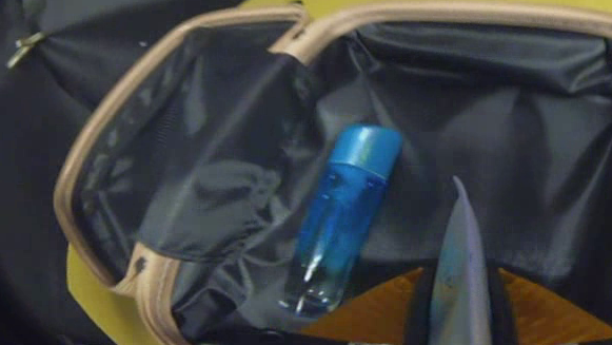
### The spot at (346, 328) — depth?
9.1 centimeters.

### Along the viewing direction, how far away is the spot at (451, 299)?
9.5 centimeters.

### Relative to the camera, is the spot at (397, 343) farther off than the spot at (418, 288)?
No.

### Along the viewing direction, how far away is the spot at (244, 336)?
8.1 centimeters.

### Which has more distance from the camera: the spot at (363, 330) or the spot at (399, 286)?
The spot at (399, 286).

